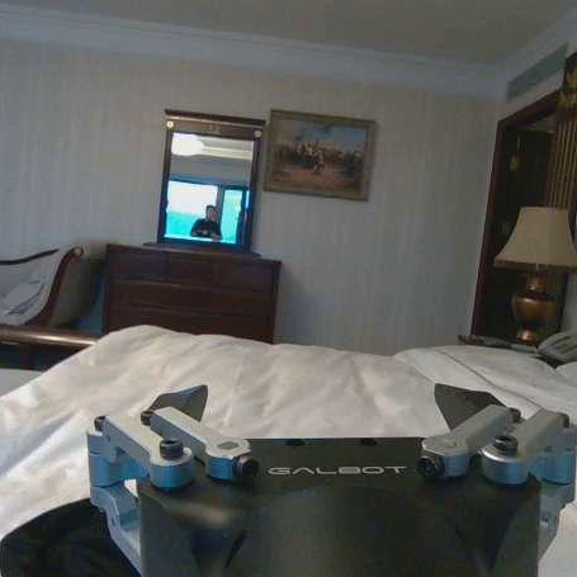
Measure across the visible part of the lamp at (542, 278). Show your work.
True span ≈ 57.0 cm
Edges: (523, 208), (553, 317)
Span in pixels = √((553 − 523)² + (317 − 208)²) = 113 px
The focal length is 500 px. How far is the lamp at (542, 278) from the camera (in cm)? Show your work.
Depth = focal length × true span / span in pixels = 500 × 57.0 / 113 = 252.2 cm
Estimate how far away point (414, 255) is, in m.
3.760
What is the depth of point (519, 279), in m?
3.421
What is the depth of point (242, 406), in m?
1.101
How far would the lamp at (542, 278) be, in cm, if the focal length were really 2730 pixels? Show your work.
Depth = focal length × true span / span in pixels = 2730 × 57.0 / 113 = 1377.1 cm
